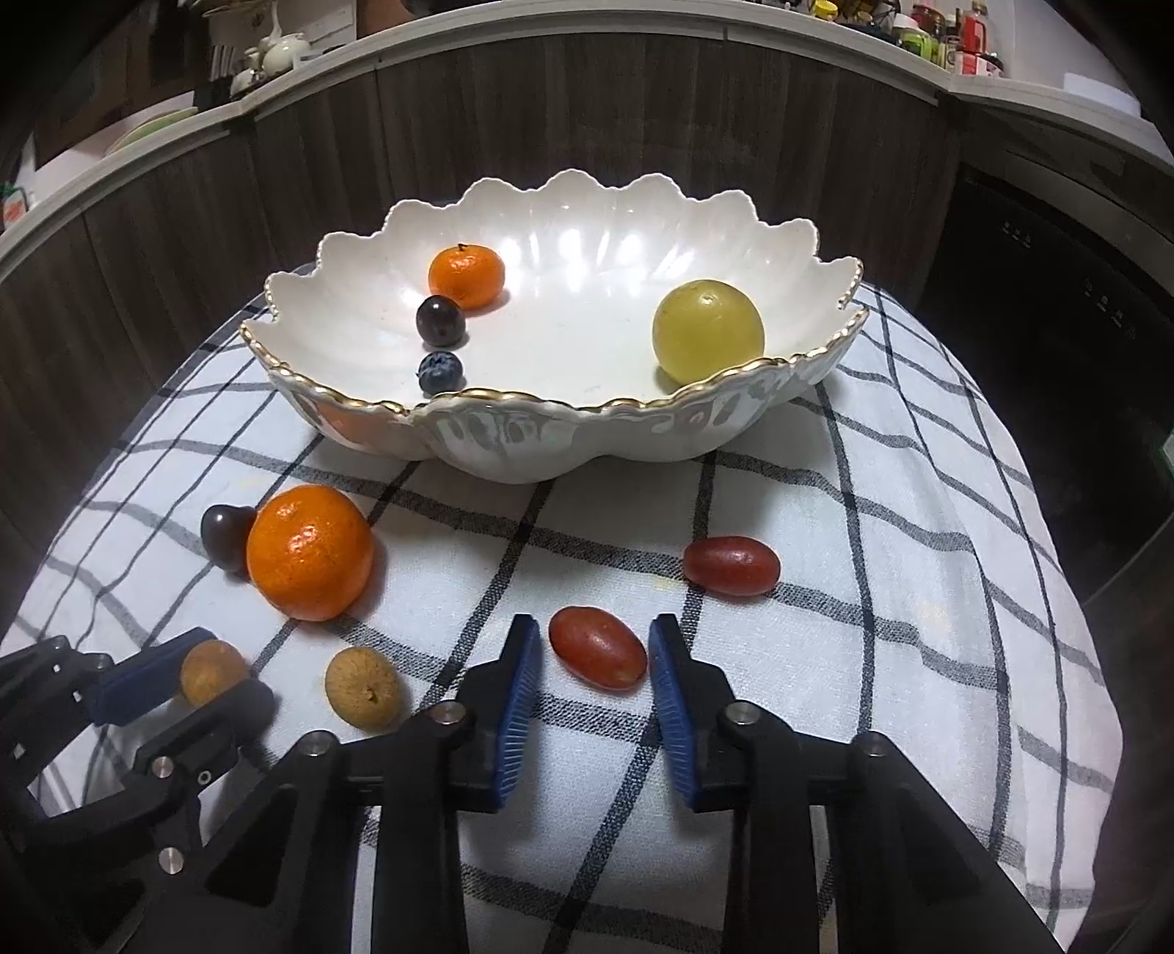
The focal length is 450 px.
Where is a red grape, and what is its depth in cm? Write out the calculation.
Position in the image: (599, 648)
Edges: (552, 616), (643, 680)
Size in the image = √((643 − 552)² + (680 − 616)²) = 111 px
Physical size ≈ 3.0 cm
Distance = focal length × physical size ÷ size in the image = 450 × 3.0 ÷ 111 = 12.2 cm
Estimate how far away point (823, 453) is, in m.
0.17
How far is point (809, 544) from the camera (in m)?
0.14
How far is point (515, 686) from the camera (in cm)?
8.8
